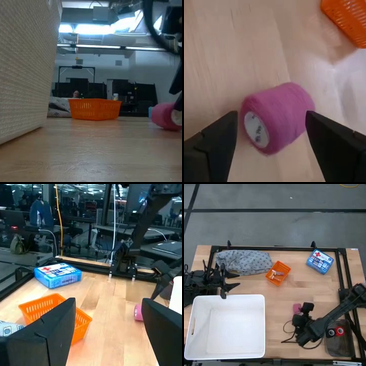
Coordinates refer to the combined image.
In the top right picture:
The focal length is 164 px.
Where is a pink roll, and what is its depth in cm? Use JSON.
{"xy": [277, 117], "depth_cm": 11.6}
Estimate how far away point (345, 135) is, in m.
0.072
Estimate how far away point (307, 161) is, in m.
0.193
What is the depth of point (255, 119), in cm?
12.0
